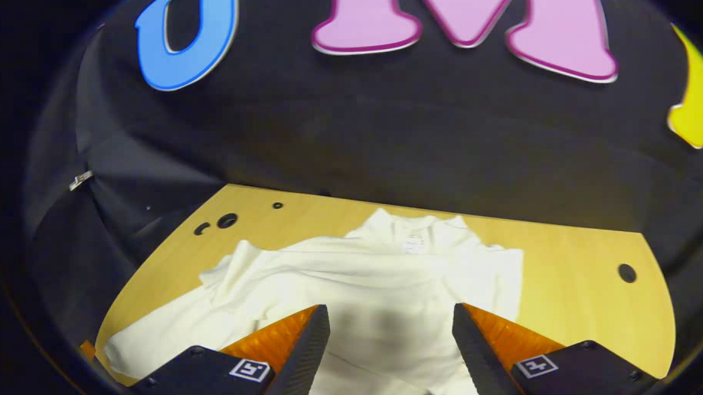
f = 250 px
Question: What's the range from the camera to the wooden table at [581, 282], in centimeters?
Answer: about 25.8 cm

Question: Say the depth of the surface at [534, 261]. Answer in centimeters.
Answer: about 32.8 cm

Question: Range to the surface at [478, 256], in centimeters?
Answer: about 34.3 cm

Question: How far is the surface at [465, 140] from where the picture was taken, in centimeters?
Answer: about 30.8 cm

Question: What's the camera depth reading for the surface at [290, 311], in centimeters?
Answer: about 29.9 cm

